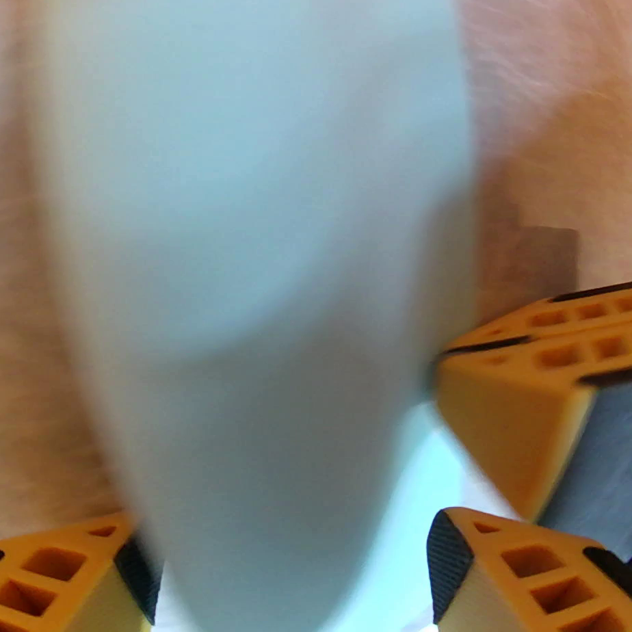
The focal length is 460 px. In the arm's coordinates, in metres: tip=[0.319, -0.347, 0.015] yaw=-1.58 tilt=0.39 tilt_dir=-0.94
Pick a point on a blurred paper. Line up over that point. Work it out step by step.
Blurred paper: at (250, 205)
Where the gripper would land: (247, 494)
Offset right in the picture ≈ 0.000 m
Offset up in the picture ≈ 0.063 m
Picture right, in the arm's axes = (cos(yaw), sin(yaw)) = (cos(-1.58), sin(-1.58)) = (-0.009, -1.000)
Picture up, in the arm's axes = (-sin(yaw), cos(yaw)) = (1.000, -0.009)
Move = offset right · picture right + offset up · picture up = 0.000 · (-0.009, -1.000) + 0.063 · (1.000, -0.009) = (0.063, -0.001) m
Target = tip + move = (0.319, -0.347) + (0.063, -0.001) = (0.382, -0.348) m
Distance to move = √(0.063² + (-0.001)²) = 0.063 m
Already lined up (within 0.02 m)? 0.063 ≥ 0.02, so no
